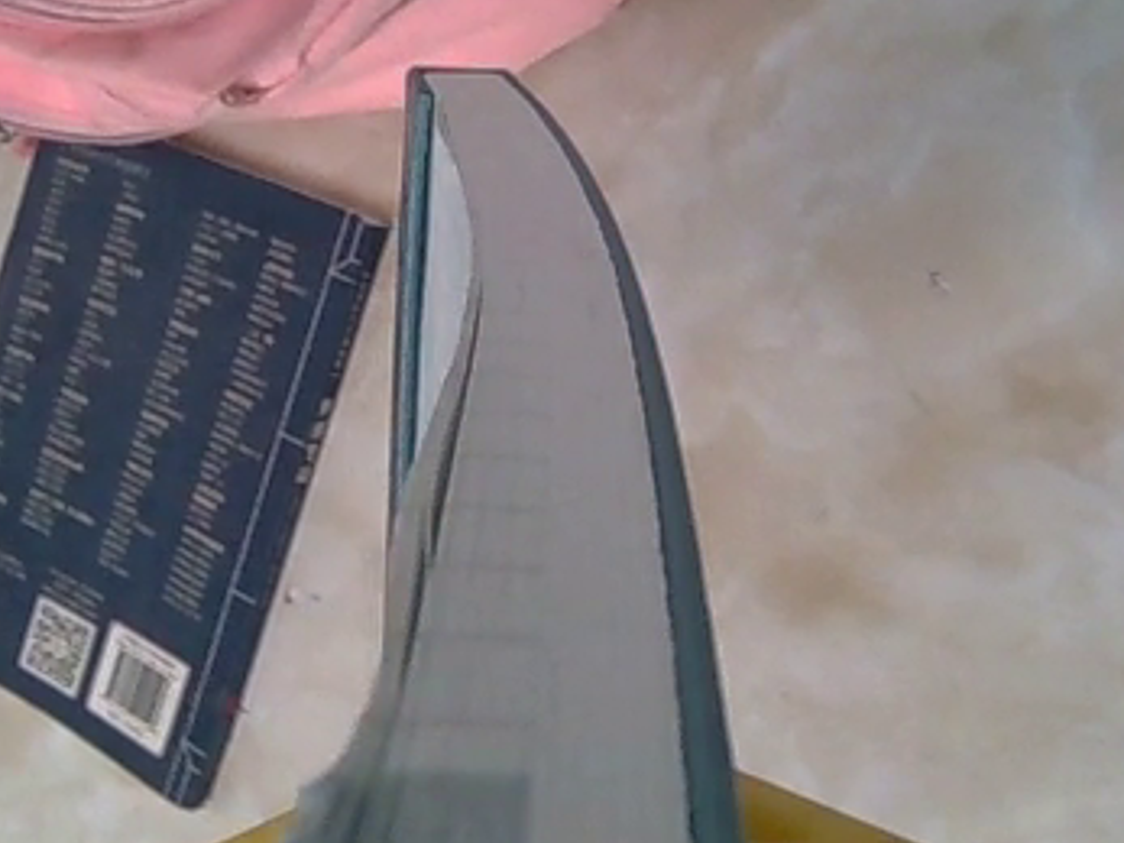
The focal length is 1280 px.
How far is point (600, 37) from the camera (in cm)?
33.8
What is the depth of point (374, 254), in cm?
36.4
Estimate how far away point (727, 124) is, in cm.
32.0
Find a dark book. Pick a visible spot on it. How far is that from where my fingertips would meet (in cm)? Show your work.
Where the fingertips would meet: at (566, 829), depth ~ 9.3 cm
Dark book: at (179, 299), depth ~ 39.0 cm
Forward = object depth - fingertip depth = 39.0 - 9.3 = 29.7 cm
Right of the fingertips ~ -11.6 cm
Down from the fingertips ~ -5.0 cm
Distance = sqrt(forward**2 + right**2 + down**2) = sqrt(29.7**2 + (-11.6)**2 + (-5.0)**2) = 32.3 cm
